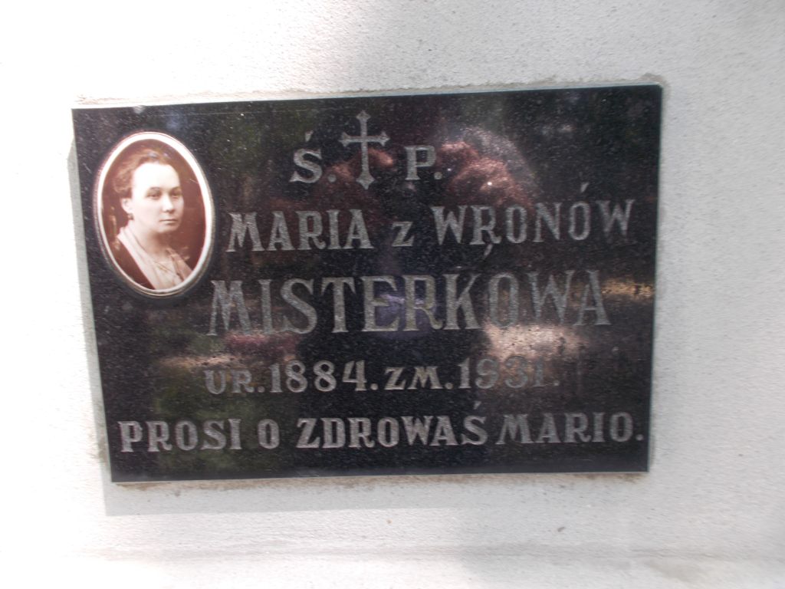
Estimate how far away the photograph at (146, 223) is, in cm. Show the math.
Opposite edges: (154, 131), (154, 296)
Physical size ≈ 13.1 cm
Size in pixels = 296 − 131 = 165 px
Focal length ≈ 590 px
Distance = focal length × physical size / size in pixels = 590 × 13.1 / 165 = 46.8 cm
